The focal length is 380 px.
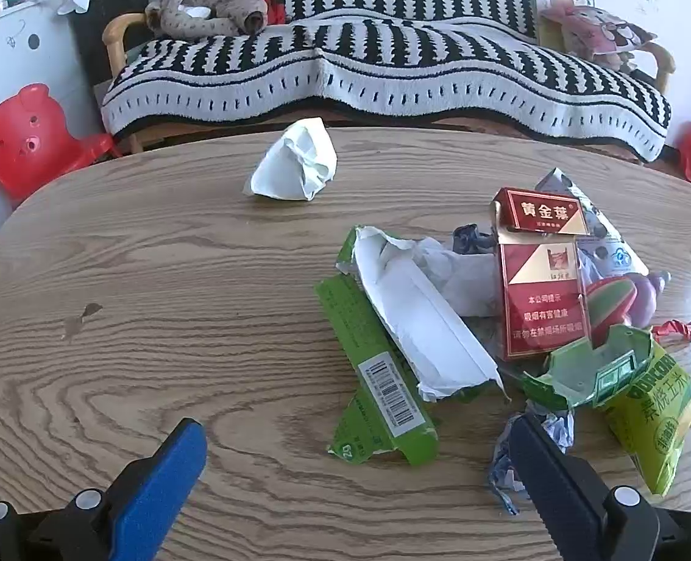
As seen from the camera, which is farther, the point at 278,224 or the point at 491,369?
the point at 278,224

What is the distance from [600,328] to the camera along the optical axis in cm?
17.6

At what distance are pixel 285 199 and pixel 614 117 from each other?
0.989 metres

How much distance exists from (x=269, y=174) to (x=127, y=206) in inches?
7.04

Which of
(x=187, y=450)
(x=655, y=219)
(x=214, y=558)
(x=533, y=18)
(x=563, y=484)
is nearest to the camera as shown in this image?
(x=563, y=484)

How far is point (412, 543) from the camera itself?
14.5 cm

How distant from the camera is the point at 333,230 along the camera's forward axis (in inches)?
11.87

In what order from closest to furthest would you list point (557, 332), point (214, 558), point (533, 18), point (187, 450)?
point (187, 450), point (214, 558), point (557, 332), point (533, 18)

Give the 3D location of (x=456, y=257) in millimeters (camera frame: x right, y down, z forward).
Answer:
(68, -14, 222)

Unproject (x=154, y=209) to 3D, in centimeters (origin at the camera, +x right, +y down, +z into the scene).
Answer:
(-19.2, -7.5, 33.9)

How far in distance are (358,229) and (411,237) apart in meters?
0.097

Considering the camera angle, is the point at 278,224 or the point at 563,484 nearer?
the point at 563,484

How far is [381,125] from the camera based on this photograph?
860 millimetres

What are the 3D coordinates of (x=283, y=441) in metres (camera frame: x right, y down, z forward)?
(-0.034, 0.085, 0.185)

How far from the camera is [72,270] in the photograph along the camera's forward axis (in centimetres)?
28.7

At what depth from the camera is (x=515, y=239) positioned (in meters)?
0.186

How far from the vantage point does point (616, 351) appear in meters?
0.158

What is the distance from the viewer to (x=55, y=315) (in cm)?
24.9

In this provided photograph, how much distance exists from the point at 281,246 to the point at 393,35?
80.2 centimetres

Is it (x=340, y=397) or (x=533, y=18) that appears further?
(x=533, y=18)

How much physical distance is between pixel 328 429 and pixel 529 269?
0.139 metres

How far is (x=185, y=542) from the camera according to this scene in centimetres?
14.4

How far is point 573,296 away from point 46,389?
0.355 m
